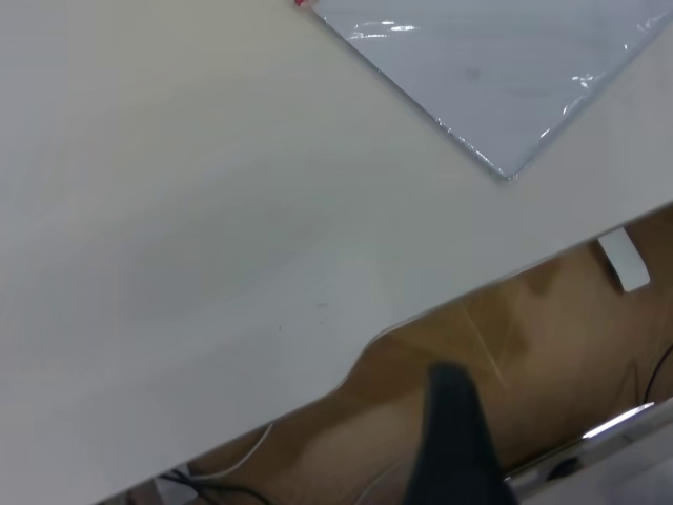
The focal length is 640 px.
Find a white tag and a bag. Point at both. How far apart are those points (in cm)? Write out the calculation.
White tag: pixel (625, 260), depth ≈ 140.3 cm
Bag: pixel (494, 75), depth ≈ 53.5 cm
Difference in the image plane ≈ 50.7 cm
Depth difference = 140.3 - 53.5 = 86.8 cm
Straight-line distance = sqrt(difference in the image plane^2 + depth difference^2) = sqrt(50.7^2 + 86.8^2) = 100.5 cm
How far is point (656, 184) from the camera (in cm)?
51.5
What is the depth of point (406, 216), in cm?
49.7
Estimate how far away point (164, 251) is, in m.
0.481
